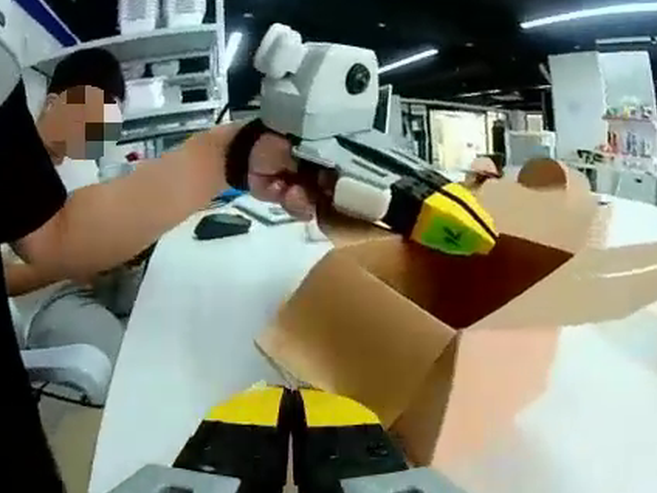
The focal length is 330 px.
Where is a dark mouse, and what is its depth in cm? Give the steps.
Pixel: (214, 225)
Edge pixels: (195, 228), (250, 220)
Size in pixels = √((250 − 195)² + (228 − 220)²) = 56 px
Real size ≈ 9.9 cm
Distance = focal length × real size ÷ size in pixels = 330 × 9.9 ÷ 56 = 58.3 cm
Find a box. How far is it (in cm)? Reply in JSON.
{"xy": [442, 341], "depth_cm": 9.6}
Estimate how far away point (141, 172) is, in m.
0.275
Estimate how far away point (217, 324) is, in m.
0.265
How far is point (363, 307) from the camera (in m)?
0.128
